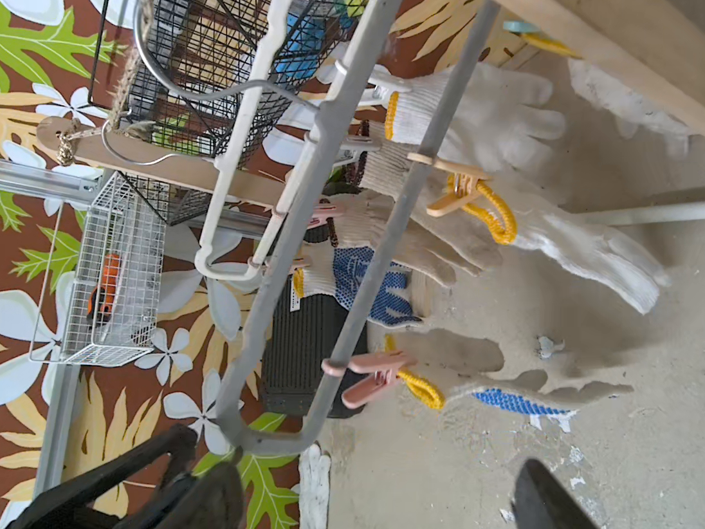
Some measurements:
1. how far away is the clean white glove at (630, 120) from the camera in this shot
(Unit: centimeters) Roughly is fine.
43
2. How far sideways must you move the gripper to be aligned with the clean white glove at (630, 120)? (Unit: centimeters) Roughly is fine. Use signs: + is right.
25
